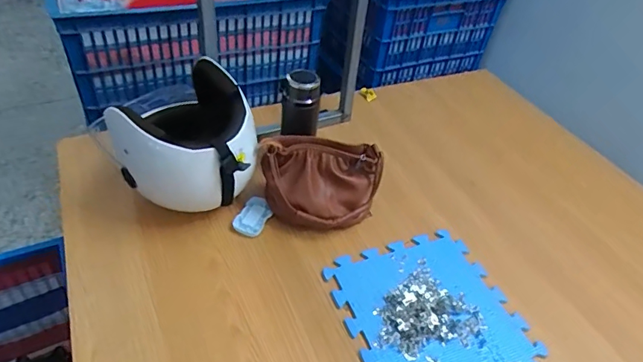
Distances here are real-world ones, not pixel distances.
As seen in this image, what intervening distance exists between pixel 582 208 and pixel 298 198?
63.6 cm

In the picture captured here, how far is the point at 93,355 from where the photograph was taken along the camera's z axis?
0.615 meters

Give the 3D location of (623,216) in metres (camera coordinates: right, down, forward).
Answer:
(0.649, 0.075, 0.948)

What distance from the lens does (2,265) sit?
1.053 meters

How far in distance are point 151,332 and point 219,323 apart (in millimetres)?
98

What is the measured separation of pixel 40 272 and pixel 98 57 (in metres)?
0.613

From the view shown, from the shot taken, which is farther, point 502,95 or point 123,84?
point 123,84

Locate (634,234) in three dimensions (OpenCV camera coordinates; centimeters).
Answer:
(65.6, 11.1, 92.6)

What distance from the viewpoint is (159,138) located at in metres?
0.669

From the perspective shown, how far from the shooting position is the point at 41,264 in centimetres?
110.3

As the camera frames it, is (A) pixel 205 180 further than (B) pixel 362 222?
No

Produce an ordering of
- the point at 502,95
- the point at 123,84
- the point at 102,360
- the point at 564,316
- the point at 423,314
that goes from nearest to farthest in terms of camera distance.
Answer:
the point at 102,360 → the point at 423,314 → the point at 564,316 → the point at 502,95 → the point at 123,84

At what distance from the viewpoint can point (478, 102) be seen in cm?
117.1

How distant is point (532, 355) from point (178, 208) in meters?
0.635

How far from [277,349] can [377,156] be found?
1.213 ft

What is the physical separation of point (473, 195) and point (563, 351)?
358 millimetres

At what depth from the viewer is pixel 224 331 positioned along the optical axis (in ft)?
2.190

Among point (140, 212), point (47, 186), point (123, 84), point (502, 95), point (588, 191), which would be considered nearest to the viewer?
point (140, 212)

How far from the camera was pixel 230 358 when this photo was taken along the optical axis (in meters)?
0.639

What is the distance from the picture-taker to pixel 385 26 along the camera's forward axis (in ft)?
5.044

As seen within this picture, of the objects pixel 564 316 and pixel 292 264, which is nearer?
pixel 292 264

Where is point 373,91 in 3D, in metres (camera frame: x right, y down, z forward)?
(0.141, -0.242, 1.198)

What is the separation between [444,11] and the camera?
157.6 centimetres
